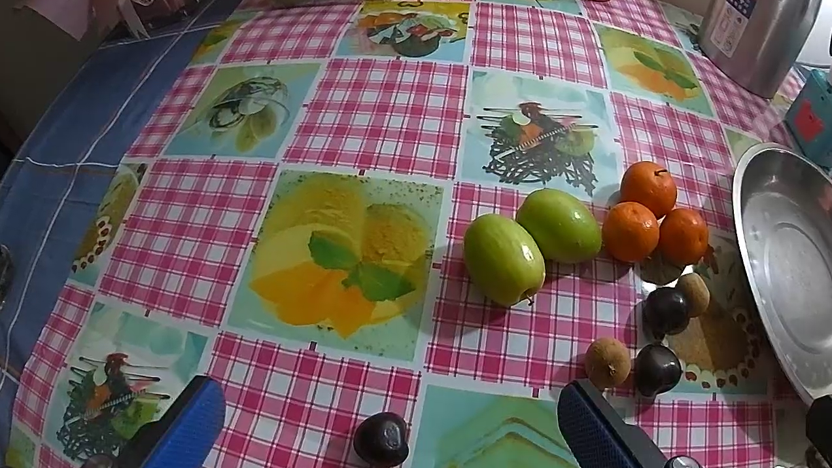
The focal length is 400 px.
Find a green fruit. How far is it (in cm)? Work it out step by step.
Pixel: (503, 256)
Edge pixels: (469, 226), (535, 293)
Apparent size = √((535 − 469)² + (293 − 226)²) = 94 px
Real size ≈ 4.9 cm
Depth = focal length × real size / apparent size = 400 × 4.9 / 94 = 20.9 cm
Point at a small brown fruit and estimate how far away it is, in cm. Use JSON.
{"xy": [608, 366], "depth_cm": 17.7}
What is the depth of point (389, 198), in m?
0.258
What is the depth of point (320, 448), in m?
0.191
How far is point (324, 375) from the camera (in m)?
0.211
